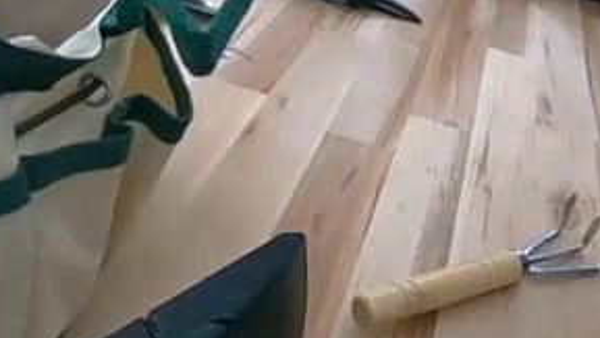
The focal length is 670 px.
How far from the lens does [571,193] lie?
1.333 ft

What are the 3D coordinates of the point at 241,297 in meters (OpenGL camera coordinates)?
(-0.007, -0.015, -0.083)

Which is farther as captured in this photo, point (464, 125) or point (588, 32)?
point (588, 32)

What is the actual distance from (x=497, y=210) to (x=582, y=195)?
0.069 metres

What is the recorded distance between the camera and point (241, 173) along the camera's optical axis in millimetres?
376

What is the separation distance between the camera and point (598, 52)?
0.593 meters

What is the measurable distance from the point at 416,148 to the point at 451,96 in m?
0.082

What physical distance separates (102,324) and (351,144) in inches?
7.29

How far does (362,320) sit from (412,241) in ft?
0.223

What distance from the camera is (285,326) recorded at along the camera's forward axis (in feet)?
0.317

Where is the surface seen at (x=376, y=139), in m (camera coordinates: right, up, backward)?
(0.049, 0.018, -0.422)

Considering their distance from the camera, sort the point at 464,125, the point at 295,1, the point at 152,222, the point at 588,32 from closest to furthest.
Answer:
the point at 152,222
the point at 464,125
the point at 295,1
the point at 588,32

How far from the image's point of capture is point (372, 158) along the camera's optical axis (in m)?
0.405

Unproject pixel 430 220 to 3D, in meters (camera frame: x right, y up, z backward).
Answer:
(0.073, -0.029, -0.366)

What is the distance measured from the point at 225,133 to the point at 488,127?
0.595ft

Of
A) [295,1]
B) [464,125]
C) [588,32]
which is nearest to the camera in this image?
[464,125]

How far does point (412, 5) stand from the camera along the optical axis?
599 millimetres

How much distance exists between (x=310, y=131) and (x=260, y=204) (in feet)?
0.253

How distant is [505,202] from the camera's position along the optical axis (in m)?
0.390

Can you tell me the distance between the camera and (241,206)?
0.354m

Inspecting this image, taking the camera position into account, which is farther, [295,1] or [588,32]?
[588,32]

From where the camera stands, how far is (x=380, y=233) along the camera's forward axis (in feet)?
1.157

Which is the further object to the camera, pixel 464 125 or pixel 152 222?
pixel 464 125
